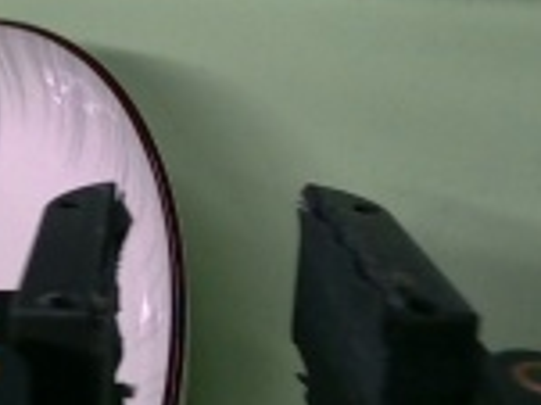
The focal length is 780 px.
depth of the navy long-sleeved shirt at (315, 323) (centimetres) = can't see any navy long-sleeved shirt
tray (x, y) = (539, 84)
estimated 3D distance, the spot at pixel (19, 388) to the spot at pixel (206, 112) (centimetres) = 12
